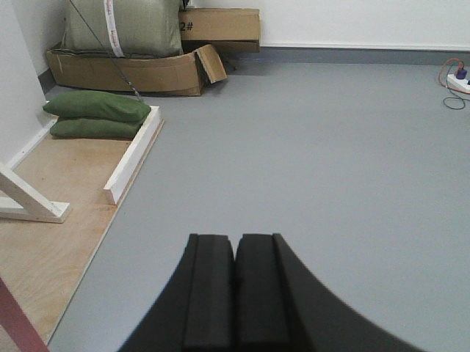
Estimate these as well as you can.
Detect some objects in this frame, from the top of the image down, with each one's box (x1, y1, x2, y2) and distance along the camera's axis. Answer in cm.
green sandbag: [62, 0, 182, 57]; 200.3 cm
cardboard box: [179, 8, 261, 52]; 225.0 cm
cardboard box: [46, 45, 227, 96]; 214.9 cm
white power strip: [447, 74, 470, 94]; 222.8 cm
green sandbag: [43, 90, 151, 122]; 179.7 cm
white wooden frame: [104, 106, 164, 205]; 158.9 cm
green sandbag: [50, 117, 143, 139]; 181.7 cm
plywood board: [0, 136, 131, 342]; 124.4 cm
white wooden frame: [0, 163, 71, 223]; 135.8 cm

